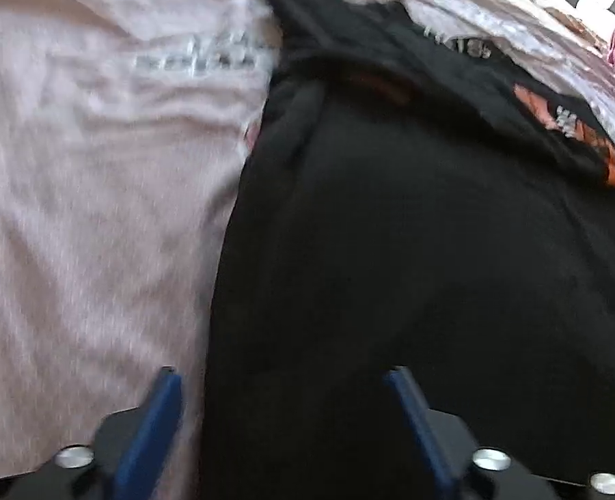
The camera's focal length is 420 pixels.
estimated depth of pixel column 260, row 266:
5.5 inches
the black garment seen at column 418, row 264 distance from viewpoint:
6.6 inches
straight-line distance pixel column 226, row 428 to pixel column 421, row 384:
2.7 inches
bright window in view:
no
